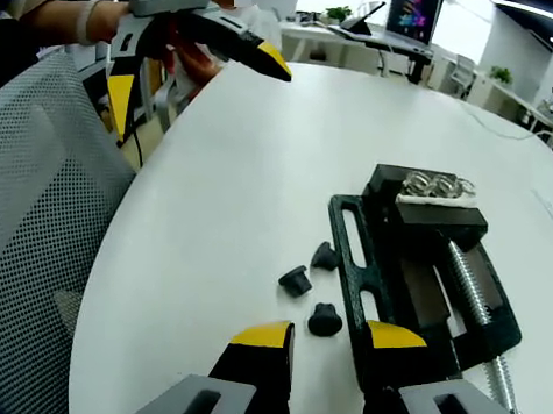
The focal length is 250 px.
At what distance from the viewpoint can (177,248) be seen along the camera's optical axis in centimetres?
16.1

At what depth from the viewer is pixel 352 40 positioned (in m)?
0.520

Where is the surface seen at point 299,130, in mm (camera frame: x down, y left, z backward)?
(-90, -26, -282)

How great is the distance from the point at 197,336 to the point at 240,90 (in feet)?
1.202

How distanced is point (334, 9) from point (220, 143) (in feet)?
10.303

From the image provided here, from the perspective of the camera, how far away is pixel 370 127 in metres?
0.309

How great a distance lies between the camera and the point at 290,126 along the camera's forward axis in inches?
11.43

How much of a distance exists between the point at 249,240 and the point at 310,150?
5.08 inches

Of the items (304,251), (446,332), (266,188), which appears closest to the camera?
(446,332)

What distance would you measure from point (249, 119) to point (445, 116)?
406 millimetres

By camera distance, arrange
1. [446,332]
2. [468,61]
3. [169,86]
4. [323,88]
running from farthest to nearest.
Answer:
[468,61] > [169,86] > [323,88] > [446,332]

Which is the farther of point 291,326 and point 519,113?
point 519,113

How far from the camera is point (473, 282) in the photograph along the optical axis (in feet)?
0.337

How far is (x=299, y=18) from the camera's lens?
2611 mm

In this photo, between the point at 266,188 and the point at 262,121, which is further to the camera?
the point at 262,121

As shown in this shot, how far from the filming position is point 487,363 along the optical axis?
0.070 m

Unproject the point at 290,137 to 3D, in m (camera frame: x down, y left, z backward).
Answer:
(-0.077, -0.014, -0.269)

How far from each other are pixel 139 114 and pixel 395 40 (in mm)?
2034

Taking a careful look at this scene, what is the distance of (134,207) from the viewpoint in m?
0.184

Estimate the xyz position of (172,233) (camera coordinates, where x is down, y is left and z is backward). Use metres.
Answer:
(0.019, 0.077, -0.169)

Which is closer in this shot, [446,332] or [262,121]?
[446,332]

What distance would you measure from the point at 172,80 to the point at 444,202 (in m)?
1.202

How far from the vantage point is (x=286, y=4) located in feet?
10.048
